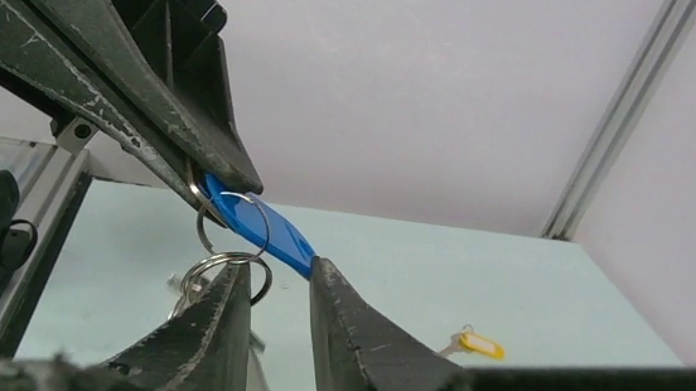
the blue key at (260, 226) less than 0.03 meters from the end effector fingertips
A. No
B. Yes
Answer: B. Yes
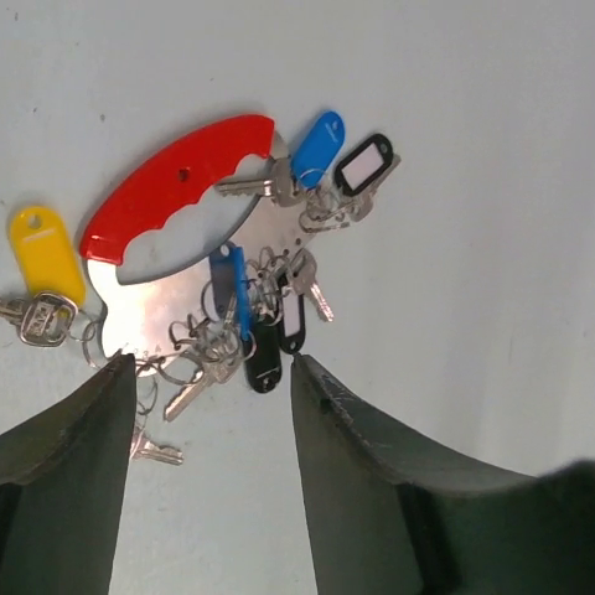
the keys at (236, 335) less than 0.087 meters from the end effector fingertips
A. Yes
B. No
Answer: B. No
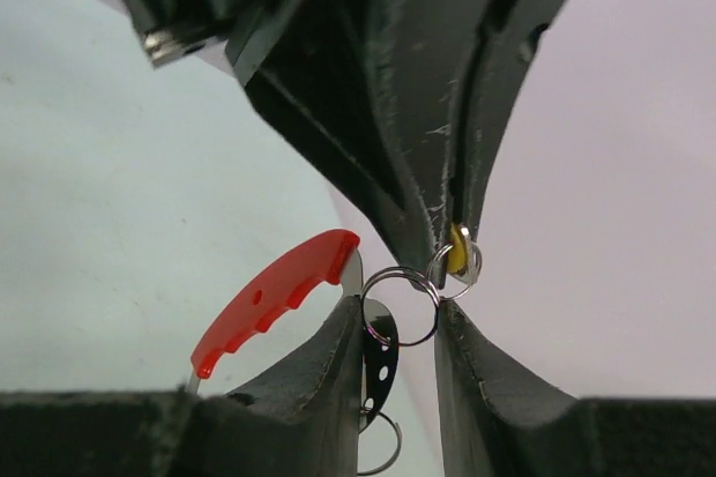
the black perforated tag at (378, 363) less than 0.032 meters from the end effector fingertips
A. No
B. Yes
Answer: B. Yes
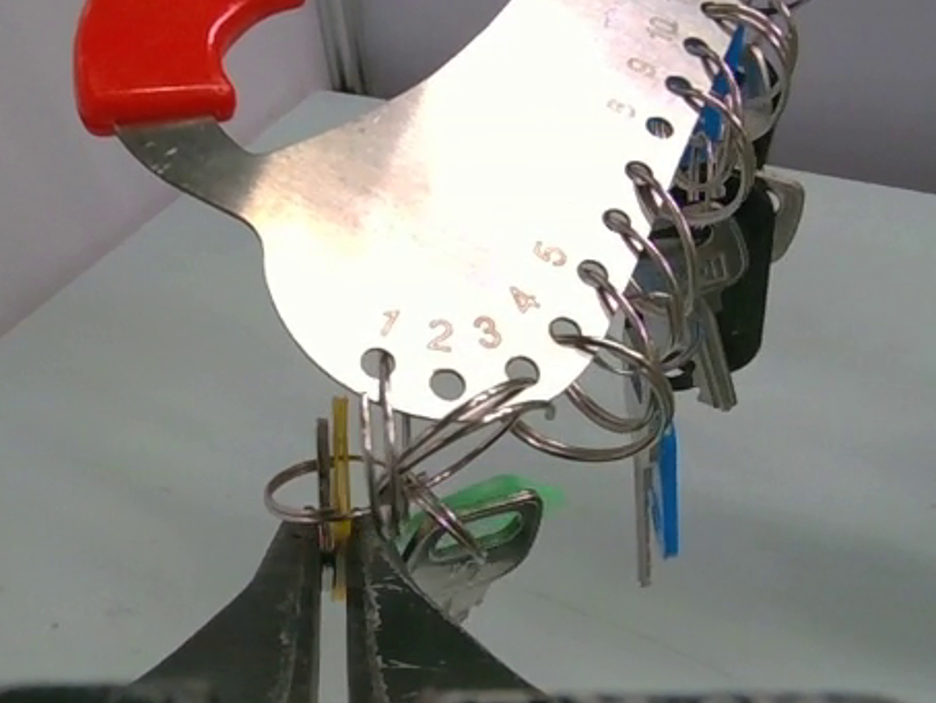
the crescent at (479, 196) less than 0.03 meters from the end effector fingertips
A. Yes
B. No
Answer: B. No
